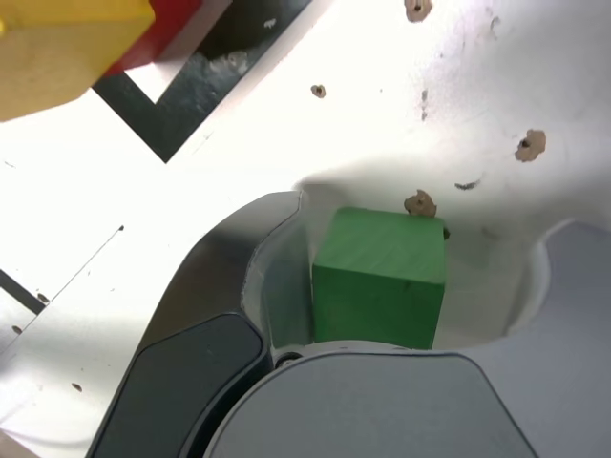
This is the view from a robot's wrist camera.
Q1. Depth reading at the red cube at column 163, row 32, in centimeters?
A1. 11.9

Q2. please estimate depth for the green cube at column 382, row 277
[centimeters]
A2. 11.3

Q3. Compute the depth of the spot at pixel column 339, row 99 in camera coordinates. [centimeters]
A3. 12.7

